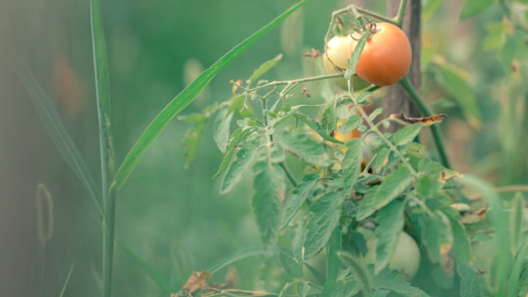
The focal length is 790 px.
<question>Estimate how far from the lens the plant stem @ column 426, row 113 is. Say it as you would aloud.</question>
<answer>Seventy-two centimetres.</answer>
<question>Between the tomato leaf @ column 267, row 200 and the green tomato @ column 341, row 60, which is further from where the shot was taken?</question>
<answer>The green tomato.</answer>
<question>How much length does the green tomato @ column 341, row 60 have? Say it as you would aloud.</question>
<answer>Five centimetres.</answer>
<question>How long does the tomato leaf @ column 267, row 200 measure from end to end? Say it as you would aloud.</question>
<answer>Six centimetres.</answer>
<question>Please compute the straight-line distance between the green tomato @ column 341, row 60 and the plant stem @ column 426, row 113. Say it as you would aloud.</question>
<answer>Ten centimetres.</answer>
